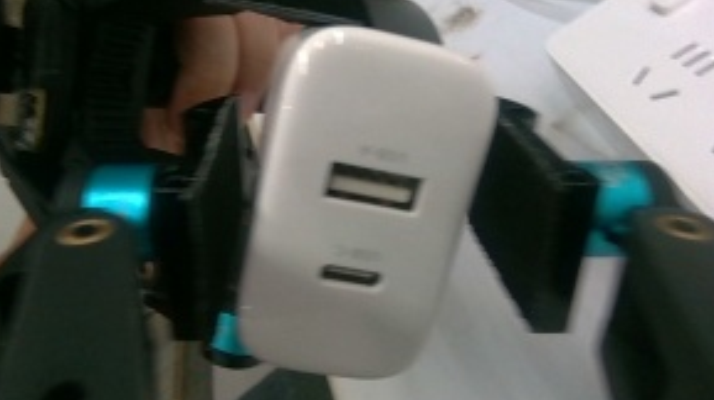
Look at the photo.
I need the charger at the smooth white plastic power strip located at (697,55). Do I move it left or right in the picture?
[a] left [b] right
b
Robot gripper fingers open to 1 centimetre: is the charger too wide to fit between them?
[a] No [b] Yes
b
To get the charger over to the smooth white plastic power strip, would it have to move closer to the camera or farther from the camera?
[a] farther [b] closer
a
